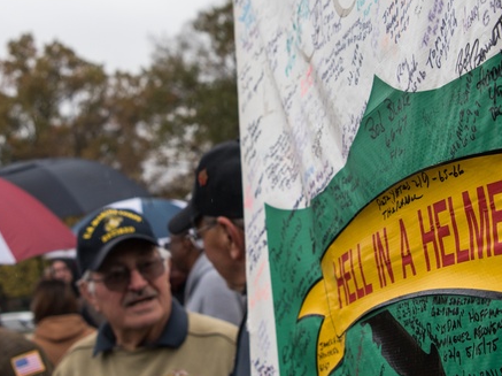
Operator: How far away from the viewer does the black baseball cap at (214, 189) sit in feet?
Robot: 8.9 feet.
